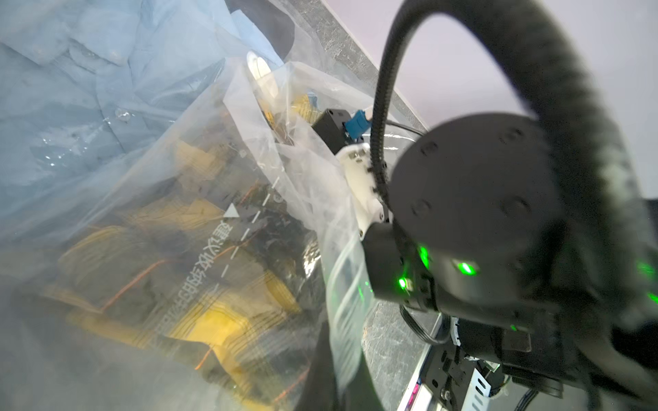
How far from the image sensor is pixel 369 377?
0.066 meters

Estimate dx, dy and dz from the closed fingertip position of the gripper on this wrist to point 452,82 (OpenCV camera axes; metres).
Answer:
(0.230, -0.261, 0.338)

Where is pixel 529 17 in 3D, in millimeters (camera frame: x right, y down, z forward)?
(37, -32, 42)

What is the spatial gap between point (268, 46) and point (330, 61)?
11.5 cm

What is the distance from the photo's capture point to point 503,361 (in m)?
0.241

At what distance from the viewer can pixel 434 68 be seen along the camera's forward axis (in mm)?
436

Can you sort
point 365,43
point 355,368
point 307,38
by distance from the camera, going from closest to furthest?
point 355,368, point 307,38, point 365,43

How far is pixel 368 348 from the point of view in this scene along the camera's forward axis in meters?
0.290

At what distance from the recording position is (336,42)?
44.7 cm

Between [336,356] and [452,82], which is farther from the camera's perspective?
[452,82]

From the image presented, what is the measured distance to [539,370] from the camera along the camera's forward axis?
0.224 meters

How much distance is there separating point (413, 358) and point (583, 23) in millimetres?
500

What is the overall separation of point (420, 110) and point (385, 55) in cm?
45.6

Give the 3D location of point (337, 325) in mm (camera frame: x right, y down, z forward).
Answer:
(3, 40, 80)

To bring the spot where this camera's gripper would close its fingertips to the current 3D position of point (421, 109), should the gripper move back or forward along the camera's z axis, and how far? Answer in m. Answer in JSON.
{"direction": "forward", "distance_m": 0.395}

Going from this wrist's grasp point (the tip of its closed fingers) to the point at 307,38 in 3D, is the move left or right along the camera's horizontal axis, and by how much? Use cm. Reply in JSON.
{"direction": "left", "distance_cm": 4.2}

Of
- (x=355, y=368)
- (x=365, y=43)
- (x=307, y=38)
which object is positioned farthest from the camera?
(x=365, y=43)

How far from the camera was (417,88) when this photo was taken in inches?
18.51

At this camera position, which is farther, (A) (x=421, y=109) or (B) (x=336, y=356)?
(A) (x=421, y=109)

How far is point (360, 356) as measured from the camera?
7.2 cm

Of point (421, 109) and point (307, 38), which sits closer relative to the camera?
point (307, 38)

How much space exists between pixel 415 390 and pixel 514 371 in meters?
0.119

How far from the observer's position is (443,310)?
0.119 meters

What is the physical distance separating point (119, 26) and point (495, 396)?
2.130ft

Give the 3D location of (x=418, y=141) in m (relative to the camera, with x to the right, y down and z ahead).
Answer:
(0.031, -0.020, 0.080)

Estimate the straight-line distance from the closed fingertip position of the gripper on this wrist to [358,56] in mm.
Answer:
493
